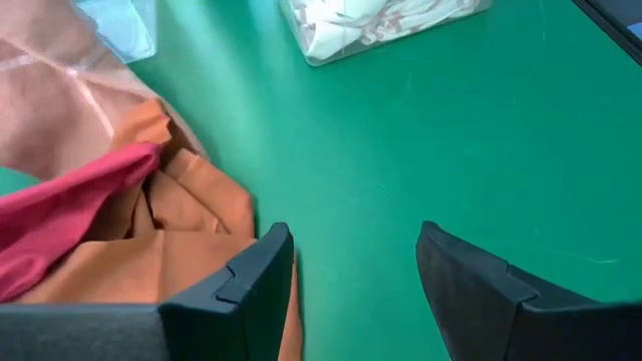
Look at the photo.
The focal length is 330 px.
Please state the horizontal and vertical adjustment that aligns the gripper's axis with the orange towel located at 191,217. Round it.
Move the gripper 10 cm to the left and 4 cm down.
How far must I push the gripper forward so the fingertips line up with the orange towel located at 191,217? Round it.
That'd be 11 cm.
